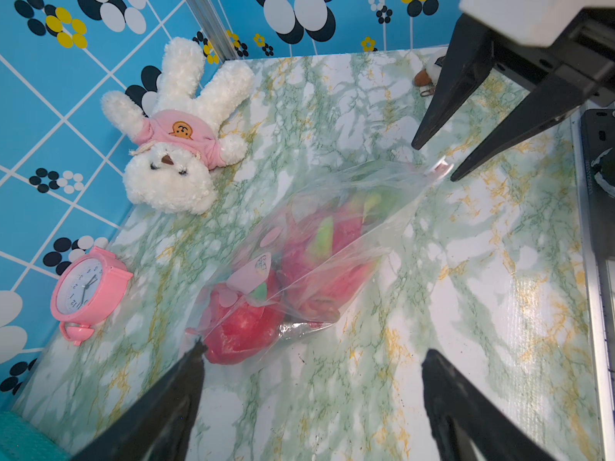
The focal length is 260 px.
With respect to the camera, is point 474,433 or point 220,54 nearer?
point 474,433

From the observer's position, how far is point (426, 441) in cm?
26.4

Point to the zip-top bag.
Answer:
(378,200)

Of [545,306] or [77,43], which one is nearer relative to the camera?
[545,306]

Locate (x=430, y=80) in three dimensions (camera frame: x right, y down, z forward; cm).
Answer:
(21.6, -24.8, 44.4)

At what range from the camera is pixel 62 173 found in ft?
1.450

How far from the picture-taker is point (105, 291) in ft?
1.345

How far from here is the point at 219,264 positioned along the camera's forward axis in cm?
40.9

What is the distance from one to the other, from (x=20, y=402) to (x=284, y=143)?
1.844 feet

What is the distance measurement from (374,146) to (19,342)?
2.167ft

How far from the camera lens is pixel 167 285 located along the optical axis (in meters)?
0.420

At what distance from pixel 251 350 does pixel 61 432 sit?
1.071ft

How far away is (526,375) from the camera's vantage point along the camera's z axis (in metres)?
0.263

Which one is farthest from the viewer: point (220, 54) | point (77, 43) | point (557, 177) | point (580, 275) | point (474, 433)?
point (220, 54)

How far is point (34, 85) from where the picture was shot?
0.388 m

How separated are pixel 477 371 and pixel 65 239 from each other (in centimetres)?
65.2

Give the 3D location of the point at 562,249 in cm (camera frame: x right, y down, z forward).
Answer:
(29.1, 2.0, 29.5)

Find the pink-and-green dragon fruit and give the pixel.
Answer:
(326,255)

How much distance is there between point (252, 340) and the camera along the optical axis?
27.0 centimetres
